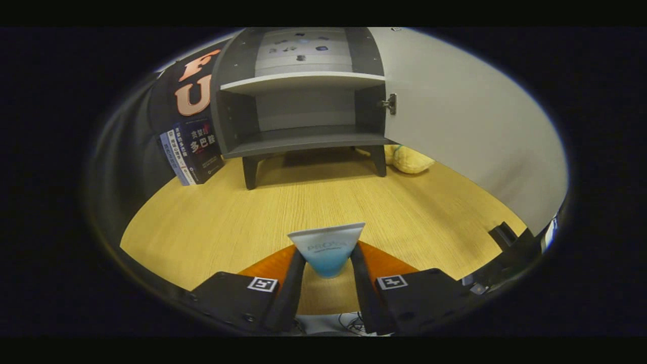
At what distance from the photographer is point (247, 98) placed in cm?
45.7

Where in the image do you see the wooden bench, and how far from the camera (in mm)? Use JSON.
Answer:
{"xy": [212, 223], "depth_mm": 304}

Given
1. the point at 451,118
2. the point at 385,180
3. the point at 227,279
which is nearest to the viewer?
the point at 227,279

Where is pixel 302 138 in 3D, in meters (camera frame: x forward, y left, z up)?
(0.419, 0.066, 0.152)

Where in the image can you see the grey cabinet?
(303, 108)

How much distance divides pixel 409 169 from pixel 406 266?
16.88 inches

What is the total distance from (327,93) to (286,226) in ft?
1.960

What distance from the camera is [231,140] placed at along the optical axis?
361 millimetres

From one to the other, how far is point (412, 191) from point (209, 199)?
55.4cm

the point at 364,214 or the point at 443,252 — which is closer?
the point at 443,252

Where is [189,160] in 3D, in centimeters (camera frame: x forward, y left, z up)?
(40.6, 46.3, 10.8)

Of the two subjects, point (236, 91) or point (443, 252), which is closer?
point (443, 252)

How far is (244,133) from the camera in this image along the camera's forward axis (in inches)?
17.88

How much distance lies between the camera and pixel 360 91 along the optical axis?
0.528 metres

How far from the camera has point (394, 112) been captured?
0.357m

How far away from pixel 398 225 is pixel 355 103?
590 mm

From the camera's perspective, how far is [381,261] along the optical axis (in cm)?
10.2

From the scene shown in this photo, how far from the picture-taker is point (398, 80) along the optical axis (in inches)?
11.28

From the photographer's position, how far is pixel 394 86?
313 mm
